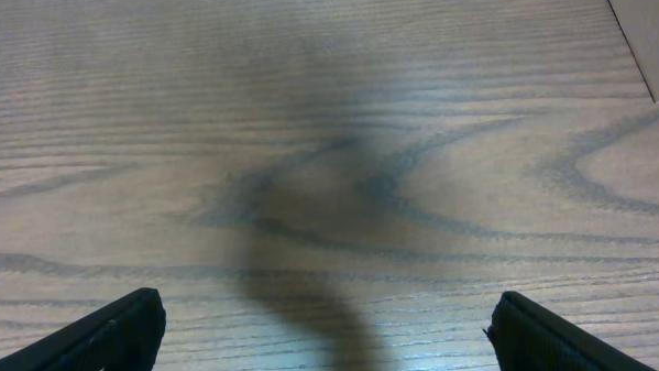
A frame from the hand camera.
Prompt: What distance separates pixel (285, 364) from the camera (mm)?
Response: 200 mm

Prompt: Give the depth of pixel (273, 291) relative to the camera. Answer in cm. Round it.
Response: 21 cm

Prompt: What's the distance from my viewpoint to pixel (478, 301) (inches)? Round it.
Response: 8 in

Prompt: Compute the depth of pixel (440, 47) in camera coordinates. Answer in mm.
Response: 238 mm

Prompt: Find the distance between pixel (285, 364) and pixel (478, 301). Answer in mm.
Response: 114 mm

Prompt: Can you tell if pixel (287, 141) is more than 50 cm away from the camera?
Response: no

